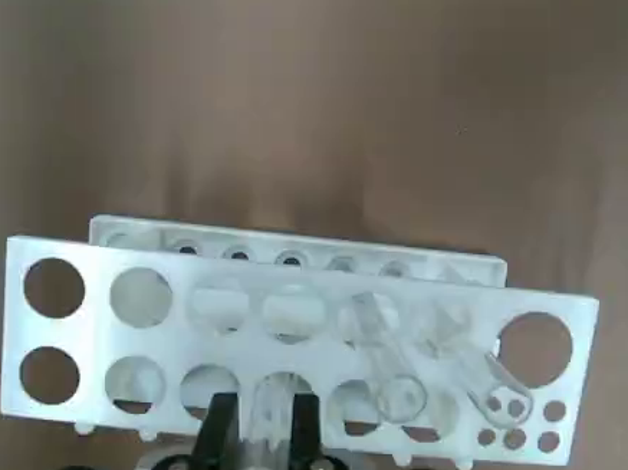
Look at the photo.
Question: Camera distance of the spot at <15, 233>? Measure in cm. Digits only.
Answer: 29.3

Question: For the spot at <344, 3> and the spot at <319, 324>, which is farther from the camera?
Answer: spot at <344, 3>

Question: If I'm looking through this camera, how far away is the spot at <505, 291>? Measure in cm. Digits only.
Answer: 20.9

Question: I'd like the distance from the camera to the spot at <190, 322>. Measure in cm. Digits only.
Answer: 20.4

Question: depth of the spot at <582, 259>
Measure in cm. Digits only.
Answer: 30.9

